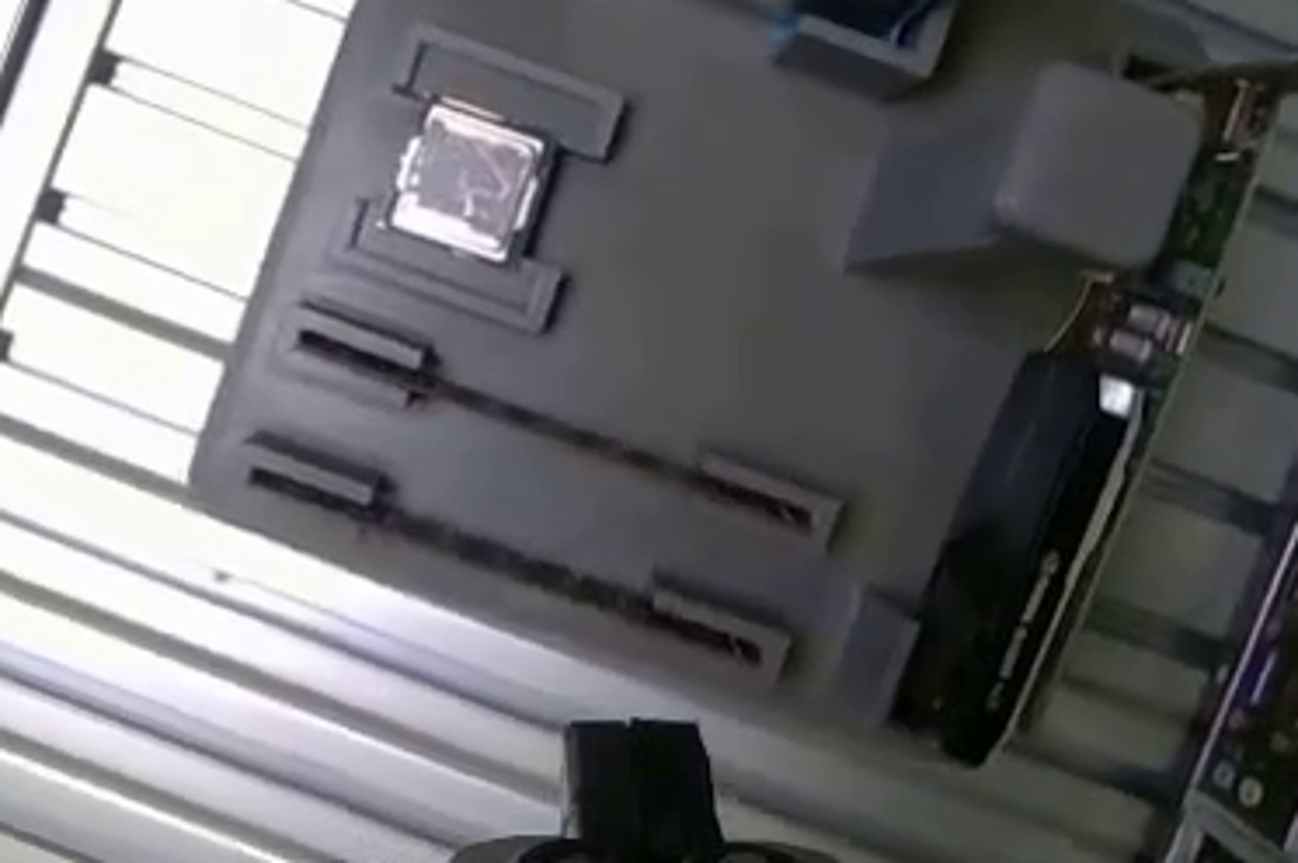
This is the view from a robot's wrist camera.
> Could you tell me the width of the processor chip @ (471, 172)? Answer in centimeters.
3.5 centimeters.
